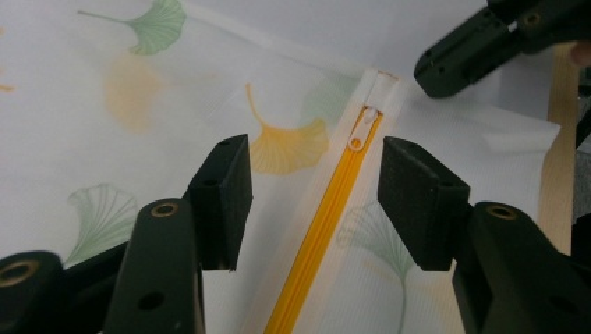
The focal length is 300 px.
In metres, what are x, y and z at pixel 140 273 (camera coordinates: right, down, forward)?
(-0.029, 0.020, 0.055)

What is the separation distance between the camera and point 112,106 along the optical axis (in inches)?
6.30

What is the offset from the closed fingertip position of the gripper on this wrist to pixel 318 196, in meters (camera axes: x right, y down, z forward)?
(0.006, 0.019, 0.038)

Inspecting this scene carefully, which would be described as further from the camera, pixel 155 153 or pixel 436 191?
pixel 155 153

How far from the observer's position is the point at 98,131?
0.154m

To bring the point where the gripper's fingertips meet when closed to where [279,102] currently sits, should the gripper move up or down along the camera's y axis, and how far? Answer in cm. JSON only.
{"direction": "up", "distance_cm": 3.2}

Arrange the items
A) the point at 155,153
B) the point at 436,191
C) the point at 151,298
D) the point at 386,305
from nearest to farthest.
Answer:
the point at 151,298 < the point at 436,191 < the point at 386,305 < the point at 155,153

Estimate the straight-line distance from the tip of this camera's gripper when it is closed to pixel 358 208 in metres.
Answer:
0.051

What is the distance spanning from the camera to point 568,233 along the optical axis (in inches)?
5.85

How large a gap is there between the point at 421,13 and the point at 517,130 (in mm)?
106

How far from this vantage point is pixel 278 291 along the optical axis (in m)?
0.126

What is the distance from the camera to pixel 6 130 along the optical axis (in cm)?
15.2

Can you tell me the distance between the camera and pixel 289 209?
0.465 ft

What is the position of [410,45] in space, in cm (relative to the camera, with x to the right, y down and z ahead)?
(7.5, -8.0, 19.7)

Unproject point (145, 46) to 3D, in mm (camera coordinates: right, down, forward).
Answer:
(-89, -71, 177)

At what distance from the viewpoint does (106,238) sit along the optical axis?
0.131 metres

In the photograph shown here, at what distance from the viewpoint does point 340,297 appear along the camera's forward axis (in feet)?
0.418

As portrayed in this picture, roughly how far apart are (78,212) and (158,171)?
0.037 metres

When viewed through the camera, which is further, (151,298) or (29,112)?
(29,112)

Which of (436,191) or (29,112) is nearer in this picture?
(436,191)

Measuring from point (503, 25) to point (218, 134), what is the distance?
13.7 centimetres

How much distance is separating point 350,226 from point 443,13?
0.579ft

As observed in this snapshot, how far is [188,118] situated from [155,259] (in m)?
0.114

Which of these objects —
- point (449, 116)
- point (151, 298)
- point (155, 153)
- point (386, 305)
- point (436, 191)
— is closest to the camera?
point (151, 298)

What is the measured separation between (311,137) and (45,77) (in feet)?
0.496

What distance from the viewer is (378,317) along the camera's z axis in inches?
4.94

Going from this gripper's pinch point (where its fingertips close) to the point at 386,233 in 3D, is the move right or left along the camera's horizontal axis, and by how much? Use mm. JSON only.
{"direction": "right", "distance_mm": 38}
